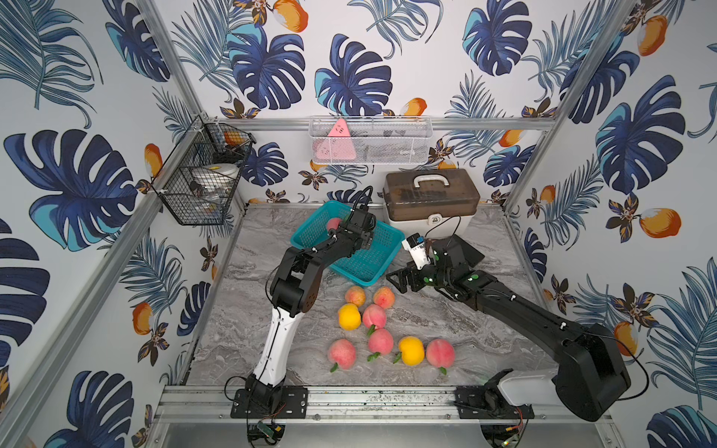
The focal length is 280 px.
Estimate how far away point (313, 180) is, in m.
1.19
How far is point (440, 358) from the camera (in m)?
0.78
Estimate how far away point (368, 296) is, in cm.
96.5
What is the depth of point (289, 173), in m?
1.16
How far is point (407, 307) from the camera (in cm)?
94.3
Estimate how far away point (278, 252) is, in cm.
108.0
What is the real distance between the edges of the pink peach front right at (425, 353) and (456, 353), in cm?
8.6
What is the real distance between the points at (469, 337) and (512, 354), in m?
0.13
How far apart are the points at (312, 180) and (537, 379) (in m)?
0.99
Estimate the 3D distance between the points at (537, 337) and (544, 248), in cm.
66.8
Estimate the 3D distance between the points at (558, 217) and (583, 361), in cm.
69.2
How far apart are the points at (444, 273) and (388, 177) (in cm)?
50.8
